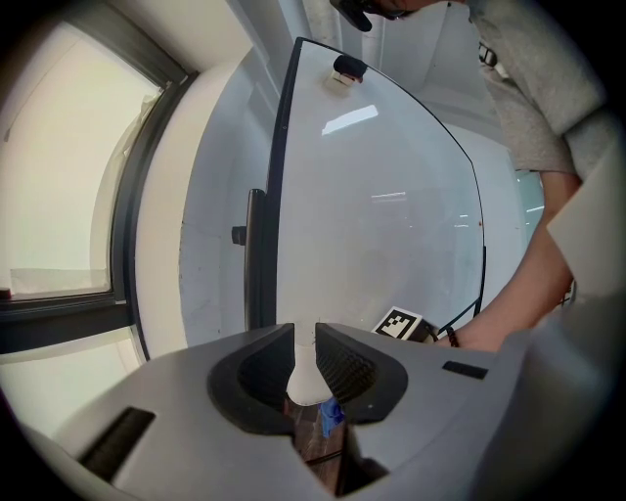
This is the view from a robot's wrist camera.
In the real scene, pixel column 440, row 197 and pixel column 326, row 312 are separated by 18.9 in, point to point.
Seen from the camera, pixel column 440, row 197 lies at a depth of 14.0 in.
From where the picture was taken, pixel column 245, row 156 is about 13.4 in away.
Pixel column 269, row 185 has a depth from the camera of 7.4 in.
The image puts pixel column 320, row 135 at a depth of 8.5 in.
Pixel column 326, row 312 lies at roughly 8.7 in from the camera.
Measured point to point, pixel column 245, row 156 and pixel column 190, row 190 are 7.6 in apart.
The camera's distance to pixel column 190, row 190 comes out to 8.7 in.
